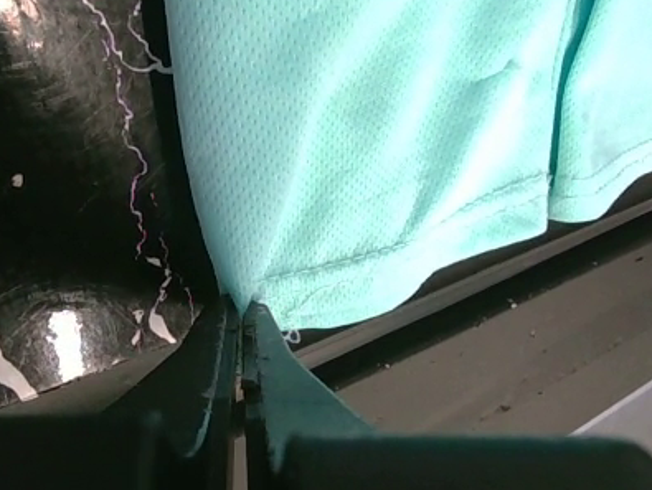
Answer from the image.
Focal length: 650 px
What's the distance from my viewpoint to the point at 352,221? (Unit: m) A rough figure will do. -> 0.15 m
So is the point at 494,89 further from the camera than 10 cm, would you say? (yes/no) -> yes
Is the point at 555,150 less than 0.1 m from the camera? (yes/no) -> no
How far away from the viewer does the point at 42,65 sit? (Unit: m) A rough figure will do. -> 0.10 m
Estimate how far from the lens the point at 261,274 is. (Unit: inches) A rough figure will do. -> 6 in
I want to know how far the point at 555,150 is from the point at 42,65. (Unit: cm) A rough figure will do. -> 14 cm
